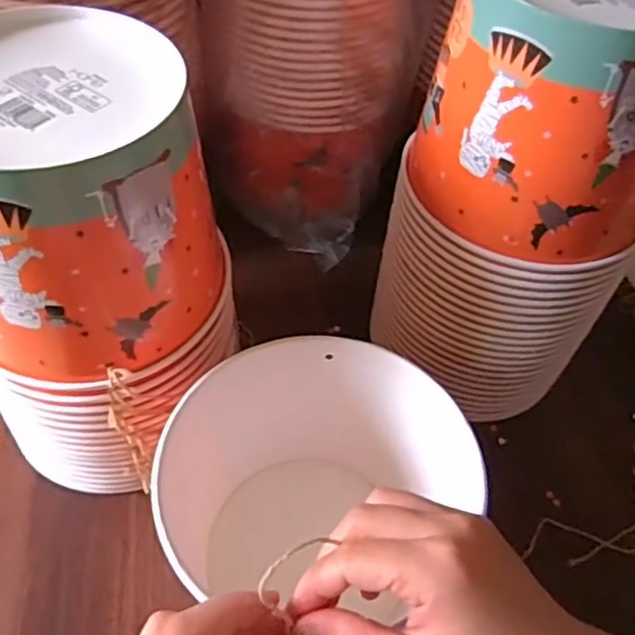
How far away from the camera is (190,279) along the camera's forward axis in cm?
34.7

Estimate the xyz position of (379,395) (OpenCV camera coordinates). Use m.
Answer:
(0.038, 0.047, 0.396)

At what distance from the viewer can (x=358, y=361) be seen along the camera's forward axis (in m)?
0.386

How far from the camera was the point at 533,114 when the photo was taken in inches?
12.36

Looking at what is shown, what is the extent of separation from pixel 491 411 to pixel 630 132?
250 mm

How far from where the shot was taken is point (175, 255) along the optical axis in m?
0.325

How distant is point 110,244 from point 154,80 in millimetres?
83

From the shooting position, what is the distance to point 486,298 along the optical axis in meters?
0.461

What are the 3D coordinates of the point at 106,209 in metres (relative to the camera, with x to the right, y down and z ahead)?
(-0.092, -0.048, 0.278)

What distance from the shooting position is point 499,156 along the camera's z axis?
336 mm

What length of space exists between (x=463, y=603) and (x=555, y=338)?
0.844ft

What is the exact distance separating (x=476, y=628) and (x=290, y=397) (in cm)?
19.6

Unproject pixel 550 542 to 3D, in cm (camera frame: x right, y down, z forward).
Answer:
(16.3, 15.5, 45.3)

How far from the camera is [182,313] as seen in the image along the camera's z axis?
35.4 cm

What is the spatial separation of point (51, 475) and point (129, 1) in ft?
1.046

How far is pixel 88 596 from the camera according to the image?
0.412m

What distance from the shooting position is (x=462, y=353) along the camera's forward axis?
0.497 meters
